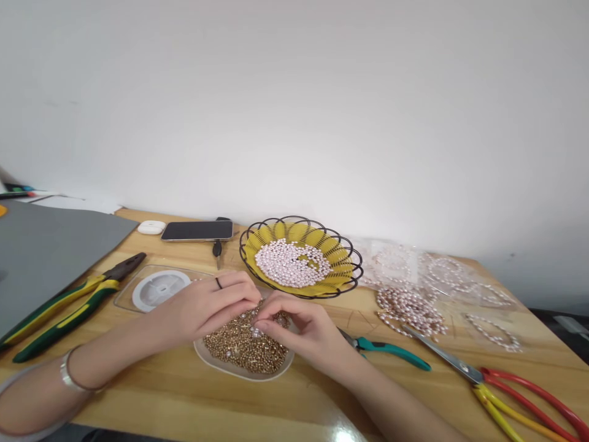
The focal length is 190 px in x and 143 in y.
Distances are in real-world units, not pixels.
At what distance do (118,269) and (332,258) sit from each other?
1.247ft

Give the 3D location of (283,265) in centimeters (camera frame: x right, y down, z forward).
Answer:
(-2.1, 10.8, 35.3)

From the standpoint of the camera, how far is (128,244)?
326mm

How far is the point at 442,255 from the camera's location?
52.6cm

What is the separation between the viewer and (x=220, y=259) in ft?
1.154

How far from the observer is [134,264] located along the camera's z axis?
28.1cm

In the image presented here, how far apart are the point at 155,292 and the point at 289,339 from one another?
0.214 meters

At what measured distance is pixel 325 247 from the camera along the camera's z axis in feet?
1.352

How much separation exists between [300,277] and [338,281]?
0.199ft

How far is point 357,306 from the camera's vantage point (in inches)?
13.66

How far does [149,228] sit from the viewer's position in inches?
13.76

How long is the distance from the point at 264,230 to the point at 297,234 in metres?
0.076

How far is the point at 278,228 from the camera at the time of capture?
41.6cm

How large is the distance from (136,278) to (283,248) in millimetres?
267

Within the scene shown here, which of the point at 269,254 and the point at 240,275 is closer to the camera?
the point at 240,275

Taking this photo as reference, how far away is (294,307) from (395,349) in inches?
7.28

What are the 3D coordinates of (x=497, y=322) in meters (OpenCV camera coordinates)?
(0.336, 0.230, 0.400)

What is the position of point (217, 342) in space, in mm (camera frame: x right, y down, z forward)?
(-102, 213, 236)

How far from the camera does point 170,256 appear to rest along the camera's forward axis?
32.7 centimetres
